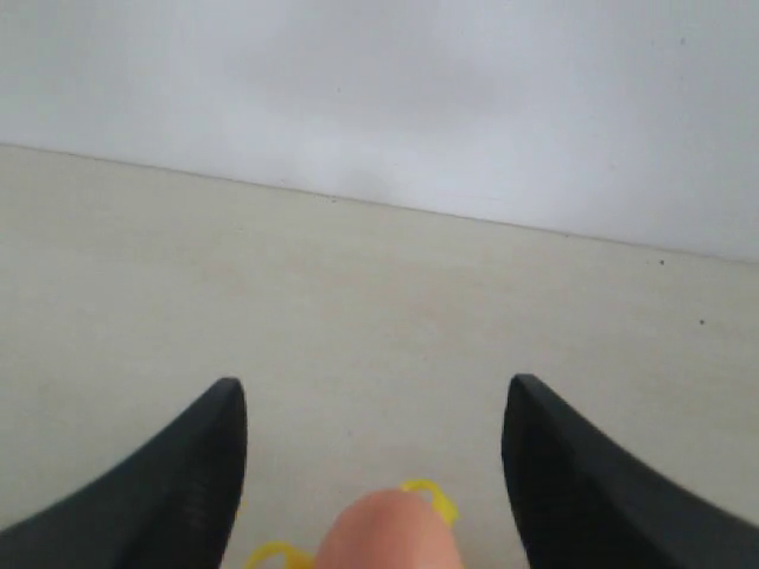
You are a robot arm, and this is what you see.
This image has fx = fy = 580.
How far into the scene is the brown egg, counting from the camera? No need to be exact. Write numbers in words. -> fifteen centimetres
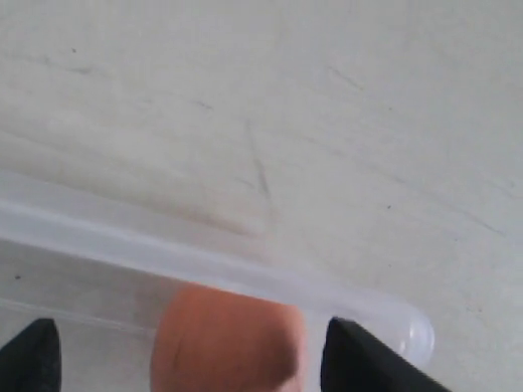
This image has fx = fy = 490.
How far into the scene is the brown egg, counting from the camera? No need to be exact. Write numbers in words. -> twelve centimetres
